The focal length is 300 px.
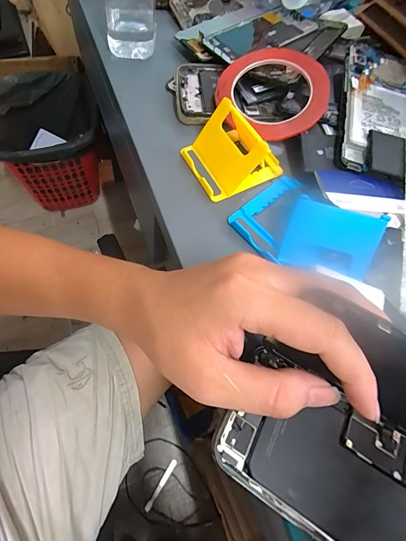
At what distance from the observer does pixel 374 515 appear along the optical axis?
0.205 meters

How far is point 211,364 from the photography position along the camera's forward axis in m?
0.174

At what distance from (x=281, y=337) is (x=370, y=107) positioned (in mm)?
269

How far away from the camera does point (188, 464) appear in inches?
33.81

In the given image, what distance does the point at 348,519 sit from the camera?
20.2 cm

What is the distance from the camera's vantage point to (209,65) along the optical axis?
320mm

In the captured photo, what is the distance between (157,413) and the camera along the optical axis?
2.928ft

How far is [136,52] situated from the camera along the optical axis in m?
0.327

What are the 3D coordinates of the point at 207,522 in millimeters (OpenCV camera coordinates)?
(-6, 562, 821)

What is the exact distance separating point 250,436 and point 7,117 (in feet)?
3.375

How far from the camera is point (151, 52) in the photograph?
33.3 cm

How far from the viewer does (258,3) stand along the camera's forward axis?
36.7cm

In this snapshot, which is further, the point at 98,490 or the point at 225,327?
the point at 98,490

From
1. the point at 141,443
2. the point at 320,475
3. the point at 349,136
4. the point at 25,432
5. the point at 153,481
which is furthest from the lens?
the point at 153,481

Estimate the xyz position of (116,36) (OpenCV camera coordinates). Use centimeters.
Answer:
(-10.5, -28.5, 30.8)

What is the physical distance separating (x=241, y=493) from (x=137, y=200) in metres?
0.894

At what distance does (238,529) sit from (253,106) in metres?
0.606

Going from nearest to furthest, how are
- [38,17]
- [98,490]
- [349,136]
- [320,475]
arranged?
[320,475] < [349,136] < [98,490] < [38,17]

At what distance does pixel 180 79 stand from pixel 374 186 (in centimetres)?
22.5

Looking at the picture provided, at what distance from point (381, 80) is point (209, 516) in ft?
3.053

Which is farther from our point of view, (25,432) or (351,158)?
(25,432)

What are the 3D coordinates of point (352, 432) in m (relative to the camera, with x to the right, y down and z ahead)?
(0.085, 0.092, 0.216)

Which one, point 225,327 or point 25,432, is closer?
point 225,327
